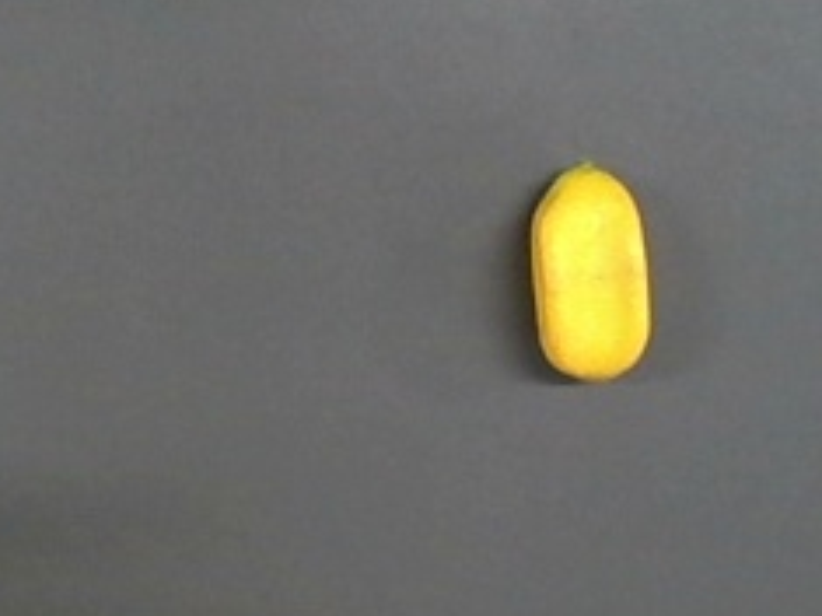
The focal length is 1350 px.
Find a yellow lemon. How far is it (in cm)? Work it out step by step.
Location: (592, 274)
Edges: (582, 162), (597, 382)
Size in pixels = √((597 − 582)² + (382 − 162)²) = 221 px
Actual size ≈ 8.8 cm
Distance from the camera = focal length × actual size ÷ size in pixels = 1350 × 8.8 ÷ 221 = 53.8 cm
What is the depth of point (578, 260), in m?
0.527
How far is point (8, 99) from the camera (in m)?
0.555
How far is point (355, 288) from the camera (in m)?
0.573
